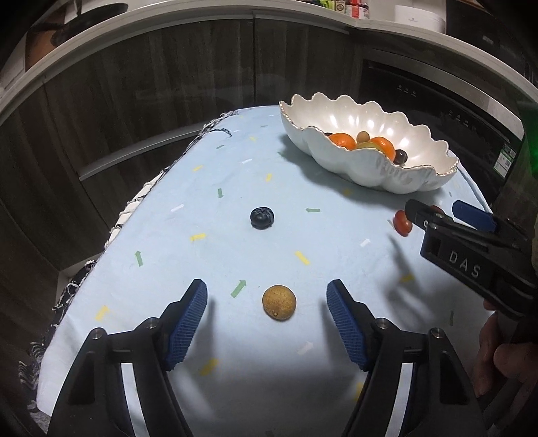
Question: Compute the depth of the bowl in camera coordinates. Use mm.
Answer: 189 millimeters.

Question: From this photo, how wide is the tan round fruit at pixel (279, 301), in mm?
Answer: 22 millimeters.

Question: Give me the depth of the tan round fruit at pixel (279, 301). Use mm.
Answer: 126 millimeters.

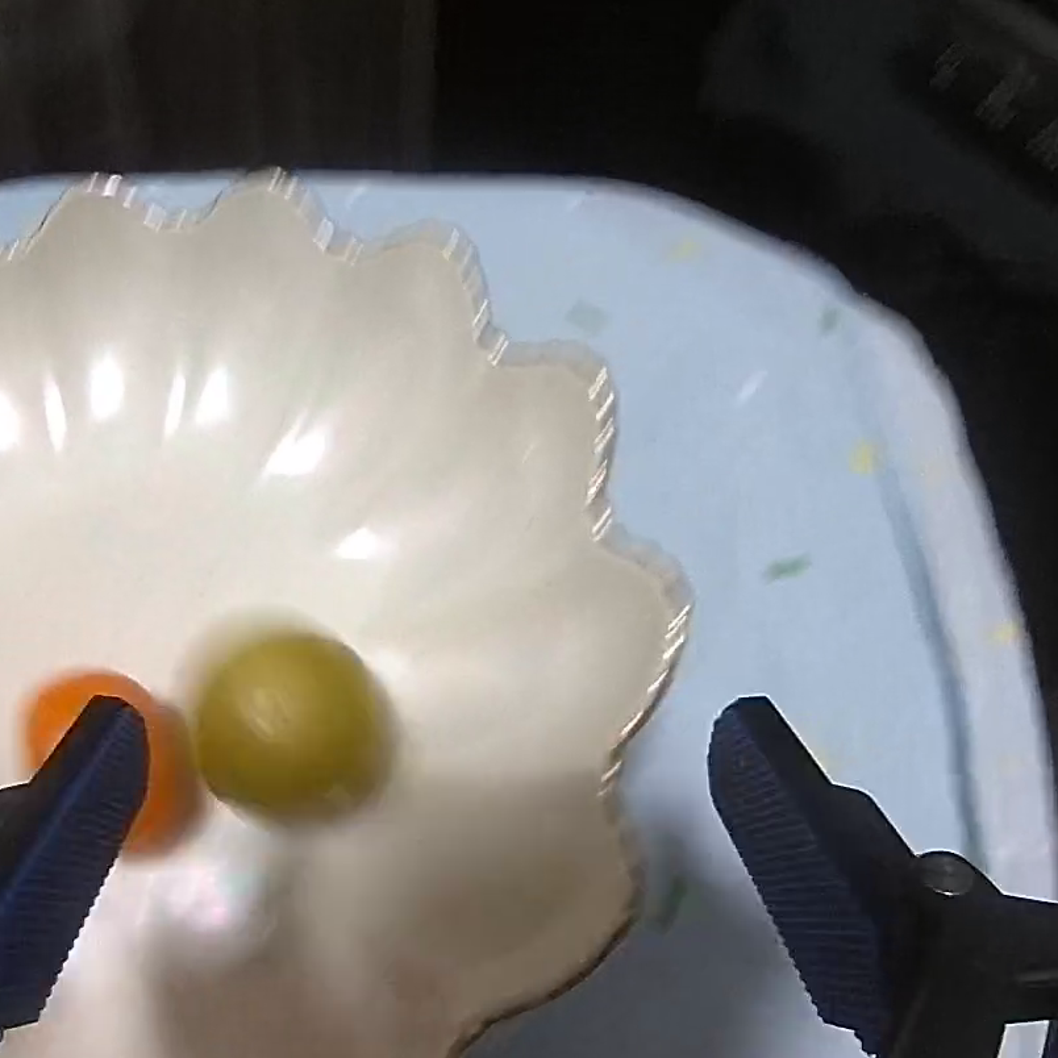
Question: Compute the depth of the small orange at pixel (171, 777) in camera coordinates. Use mm.
Answer: 179 millimeters.

Question: From this photo, how wide is the round yellow-green fruit, in mm?
Answer: 46 millimeters.

Question: Give me the depth of the white scalloped bowl. Use mm.
Answer: 255 millimeters.

